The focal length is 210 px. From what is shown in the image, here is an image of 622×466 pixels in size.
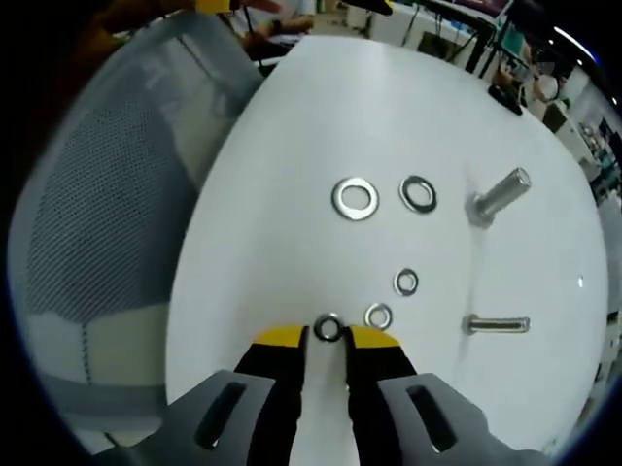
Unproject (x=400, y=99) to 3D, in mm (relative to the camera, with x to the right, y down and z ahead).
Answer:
(103, -170, 199)

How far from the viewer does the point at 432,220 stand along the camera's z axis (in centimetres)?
14.5

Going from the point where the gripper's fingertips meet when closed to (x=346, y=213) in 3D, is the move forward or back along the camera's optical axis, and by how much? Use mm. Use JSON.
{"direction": "forward", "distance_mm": 21}

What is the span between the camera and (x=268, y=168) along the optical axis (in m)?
0.16

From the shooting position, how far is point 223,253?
13.8 cm

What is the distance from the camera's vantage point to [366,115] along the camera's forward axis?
18.5cm

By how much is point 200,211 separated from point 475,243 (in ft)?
0.77

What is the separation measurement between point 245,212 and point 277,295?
0.07 meters

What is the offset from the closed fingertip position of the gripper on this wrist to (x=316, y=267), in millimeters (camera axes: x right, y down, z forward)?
(-5, -41, 10)

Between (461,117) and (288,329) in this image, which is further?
(461,117)

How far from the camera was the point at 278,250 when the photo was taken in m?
0.14

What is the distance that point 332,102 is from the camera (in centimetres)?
19.2

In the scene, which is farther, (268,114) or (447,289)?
(268,114)

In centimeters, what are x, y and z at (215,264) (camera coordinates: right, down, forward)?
(-7.5, 2.0, 13.6)

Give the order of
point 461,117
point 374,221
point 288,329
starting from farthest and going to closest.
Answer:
point 461,117 → point 374,221 → point 288,329

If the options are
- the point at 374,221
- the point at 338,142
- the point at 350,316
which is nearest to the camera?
the point at 350,316

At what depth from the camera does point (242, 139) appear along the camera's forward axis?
0.574 ft

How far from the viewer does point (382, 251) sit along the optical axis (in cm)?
13.8

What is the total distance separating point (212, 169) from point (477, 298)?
25.5cm

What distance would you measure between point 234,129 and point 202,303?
0.17 m

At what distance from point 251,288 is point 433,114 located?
0.27 m

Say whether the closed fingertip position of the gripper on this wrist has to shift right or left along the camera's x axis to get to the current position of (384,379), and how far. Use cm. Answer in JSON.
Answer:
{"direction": "right", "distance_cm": 2.0}

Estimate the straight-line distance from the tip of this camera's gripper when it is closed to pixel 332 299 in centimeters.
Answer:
2.2

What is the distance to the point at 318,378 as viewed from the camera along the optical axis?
0.11 meters

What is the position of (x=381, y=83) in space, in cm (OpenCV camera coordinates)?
(8.6, -20.8, 21.2)

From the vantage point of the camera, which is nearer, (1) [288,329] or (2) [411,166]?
(1) [288,329]

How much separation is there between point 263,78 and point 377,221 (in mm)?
262
